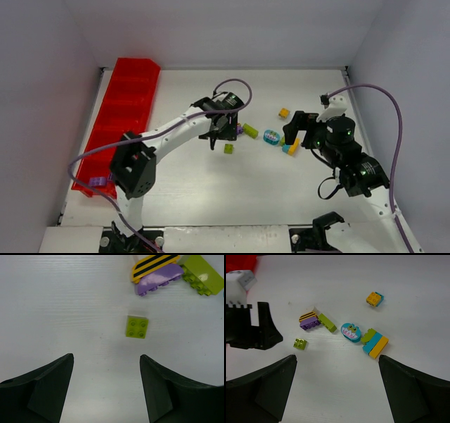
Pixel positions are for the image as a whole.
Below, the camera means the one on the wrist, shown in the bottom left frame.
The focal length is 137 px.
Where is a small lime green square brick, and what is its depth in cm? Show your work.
Pixel: (136, 326)
Endpoints: (126, 325), (147, 328)
Span in the image = sqrt((147 - 126)^2 + (328 - 325)^2) = 21 px
True span: about 3.2 cm
Depth = focal length * true span / span in the image = 137 * 3.2 / 21 = 20.9 cm
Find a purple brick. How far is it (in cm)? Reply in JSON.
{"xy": [159, 278], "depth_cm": 17.6}
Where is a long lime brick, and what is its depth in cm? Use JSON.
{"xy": [201, 274], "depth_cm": 17.4}
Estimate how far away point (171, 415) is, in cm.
7.3
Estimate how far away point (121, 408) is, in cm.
30.5
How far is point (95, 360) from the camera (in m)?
0.259
